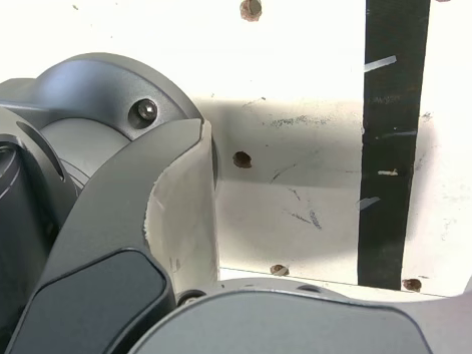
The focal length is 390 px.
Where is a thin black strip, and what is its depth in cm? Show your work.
Pixel: (394, 119)
Edge pixels: (363, 117), (418, 122)
Apparent span = √((418 − 363)² + (122 − 117)²) = 55 px
Real span ≈ 2.0 cm
Distance = focal length × real span ÷ apparent span = 390 × 2.0 ÷ 55 = 14.2 cm
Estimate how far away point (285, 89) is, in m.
0.162
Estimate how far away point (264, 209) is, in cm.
19.7
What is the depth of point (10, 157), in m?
0.107
